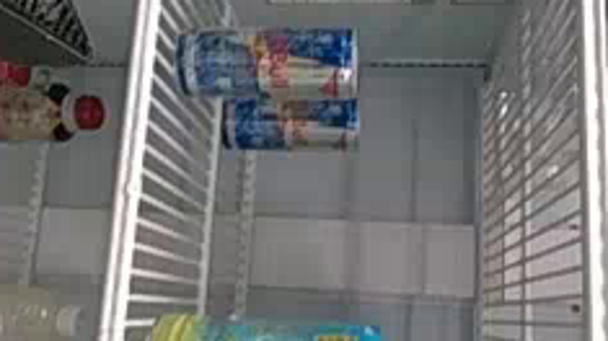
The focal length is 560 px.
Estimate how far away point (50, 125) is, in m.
0.587
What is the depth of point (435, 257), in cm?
65.1
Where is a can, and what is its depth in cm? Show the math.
Pixel: (270, 125)
Edge pixels: (223, 124), (358, 124)
Apparent size = 358 − 223 = 135 px
Real size ≈ 12.7 cm
Distance = focal length × real size ÷ apparent size = 560 × 12.7 ÷ 135 = 52.7 cm
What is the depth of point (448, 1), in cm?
53.6
